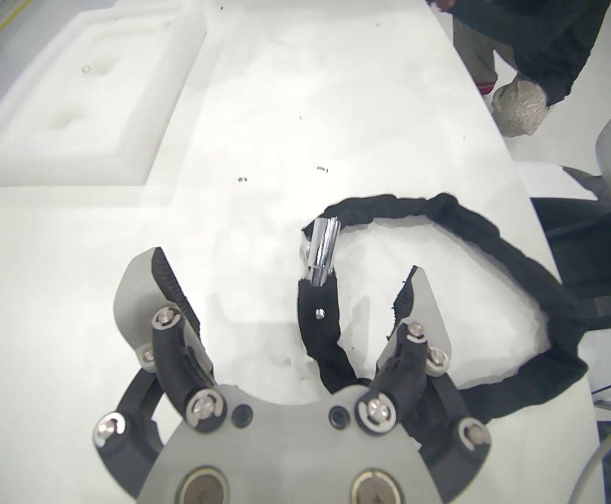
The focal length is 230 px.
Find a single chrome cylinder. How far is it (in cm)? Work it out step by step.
Pixel: (321, 251)
Edges: (315, 285), (328, 218)
Size in pixels = √((328 − 315)² + (285 − 218)²) = 68 px
Real size ≈ 4.6 cm
Distance = focal length × real size ÷ size in pixels = 230 × 4.6 ÷ 68 = 15.6 cm
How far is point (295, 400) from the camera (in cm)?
15.6
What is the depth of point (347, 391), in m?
0.063
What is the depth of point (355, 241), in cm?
19.7
